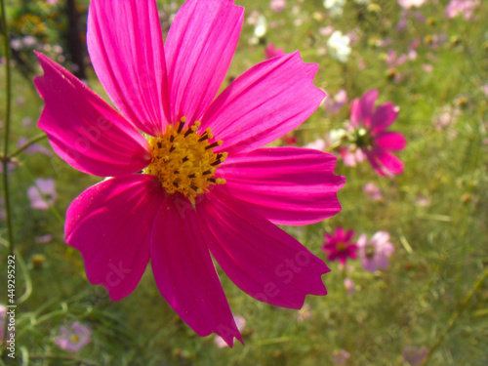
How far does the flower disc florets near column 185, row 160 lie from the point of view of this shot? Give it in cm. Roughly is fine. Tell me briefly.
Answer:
Around 12 cm.
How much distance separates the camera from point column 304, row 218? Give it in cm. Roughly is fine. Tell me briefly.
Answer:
Point column 304, row 218 sits about 12 cm away.
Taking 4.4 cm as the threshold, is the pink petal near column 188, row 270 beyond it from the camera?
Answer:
Yes.
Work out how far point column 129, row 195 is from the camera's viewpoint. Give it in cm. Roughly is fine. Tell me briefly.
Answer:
11 cm or so.
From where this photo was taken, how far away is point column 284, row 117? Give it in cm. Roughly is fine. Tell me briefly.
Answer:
It's 12 cm away.
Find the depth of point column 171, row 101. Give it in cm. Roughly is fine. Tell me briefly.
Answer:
The camera is 12 cm from point column 171, row 101.
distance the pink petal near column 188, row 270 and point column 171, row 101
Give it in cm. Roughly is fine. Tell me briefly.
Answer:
I get 4 cm.
